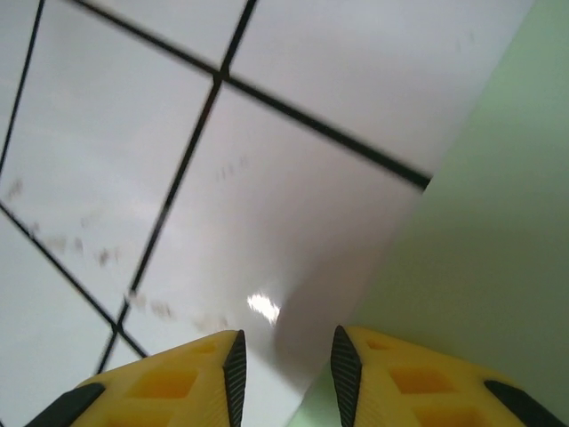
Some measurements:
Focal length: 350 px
Camera distance of point (388, 301) (centimetres)? Leave out the unit.

8.8

Could you check which is nearer to the camera, point (389, 398) or point (261, 63)?

point (389, 398)

Point (53, 39) and point (254, 130): which one is nearer to the camera?

point (254, 130)

What is the distance between the camera and point (78, 106) (centimetres)? Leave out the unit.

13.7

please estimate depth for point (265, 293)
(Unit: centimetres) Leave out the unit.

10.4

